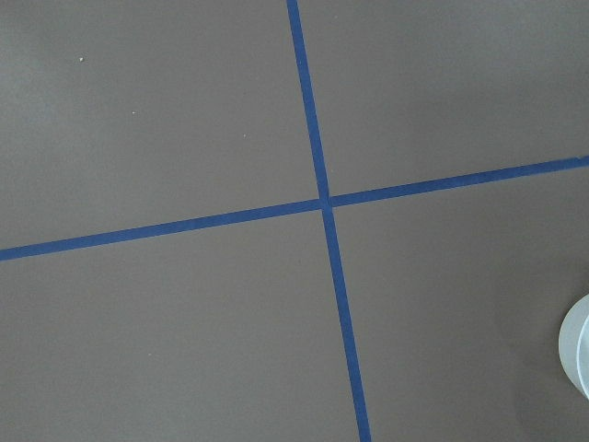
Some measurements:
Give the depth of pixel (254,131) relative to the camera. (in inches) Roughly is fine. Don't use digits. -> Fifteen inches
depth from camera for pixel (387,180)
(in inches) Roughly is fine. Don't use digits. -> Fifteen inches
I need the actual distance from pixel (247,262) to pixel (134,152), not the on-screen one. (in inches) Roughly is fine. Don't use digits. -> Six inches
From the camera, how far is pixel (134,152)? (in inches) Roughly is fine. Don't use digits. -> Fifteen inches
Tell me the distance from the viewpoint to pixel (388,251). (in inches) Roughly is fine. Don't use digits. -> Fifteen inches
